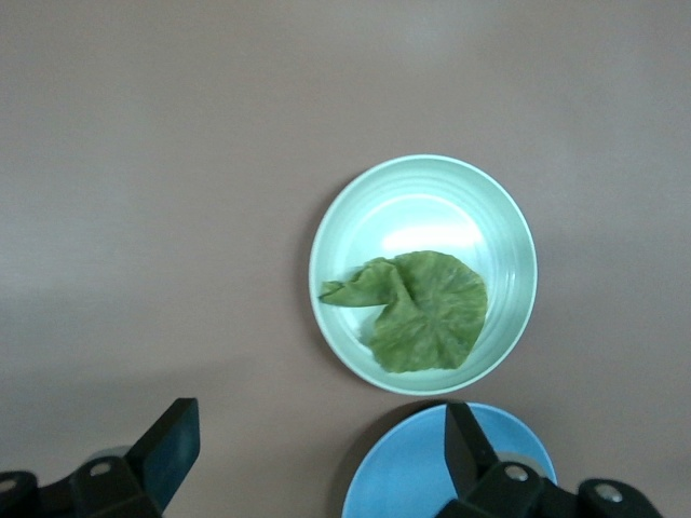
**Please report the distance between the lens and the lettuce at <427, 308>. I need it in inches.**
roughly 13.9 inches

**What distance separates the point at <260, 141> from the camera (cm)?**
roughly 34.2 centimeters

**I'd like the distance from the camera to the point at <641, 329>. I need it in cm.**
roughly 41.7 centimeters

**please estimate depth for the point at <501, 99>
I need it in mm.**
roughly 384 millimeters

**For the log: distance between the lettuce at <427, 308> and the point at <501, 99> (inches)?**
roughly 8.1 inches

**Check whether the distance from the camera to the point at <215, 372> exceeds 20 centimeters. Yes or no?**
yes

